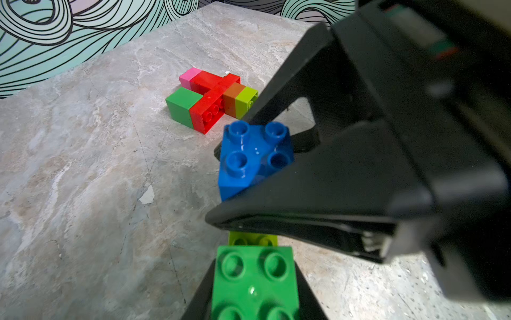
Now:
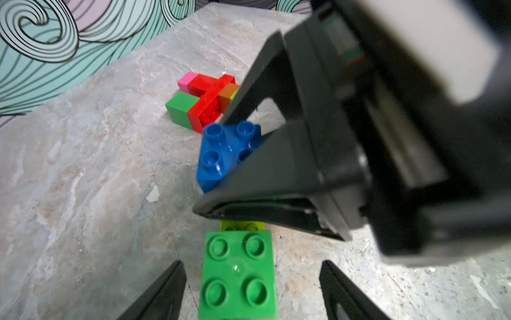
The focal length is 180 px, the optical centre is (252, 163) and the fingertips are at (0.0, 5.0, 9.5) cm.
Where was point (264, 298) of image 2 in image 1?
out of view
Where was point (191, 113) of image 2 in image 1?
[193, 110]
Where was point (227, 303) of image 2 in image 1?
out of view
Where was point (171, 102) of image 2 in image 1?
[172, 97]
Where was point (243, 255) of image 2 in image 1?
[261, 276]
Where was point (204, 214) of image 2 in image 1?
[217, 224]
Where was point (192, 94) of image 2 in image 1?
[194, 91]
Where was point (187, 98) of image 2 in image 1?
[189, 94]
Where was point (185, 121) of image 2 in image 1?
[185, 118]
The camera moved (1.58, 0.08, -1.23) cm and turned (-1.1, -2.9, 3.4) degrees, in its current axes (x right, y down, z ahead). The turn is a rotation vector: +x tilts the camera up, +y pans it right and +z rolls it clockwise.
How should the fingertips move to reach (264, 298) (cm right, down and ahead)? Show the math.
Match in image 1: out of view, so can't triangulate
Estimated depth ≈ 8.4 cm
Right of the camera ≈ 0.6 cm
Down from the camera ≈ 5.9 cm
From the fingertips = (right, down, depth) - fingertips = (0.6, 5.9, 8.4) - (0.0, 5.0, 9.5) = (0.6, 0.9, -1.1) cm
Between the fingers? yes
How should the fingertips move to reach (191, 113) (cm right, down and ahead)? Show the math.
Match in image 1: (193, 110)
Lens distortion: small
Without the rotation = (193, 110) rotated by (1.1, 2.9, -3.4) degrees = (200, 110)
Shift in x = 200 - 191 = 9 px, too small to triangulate
Estimated depth ≈ 24.0 cm
Right of the camera ≈ -8.1 cm
Down from the camera ≈ -6.2 cm
From the fingertips = (right, down, depth) - fingertips = (-8.1, -6.2, 24.0) - (0.0, 5.0, 9.5) = (-8.1, -11.2, 14.5) cm
Between the fingers? no
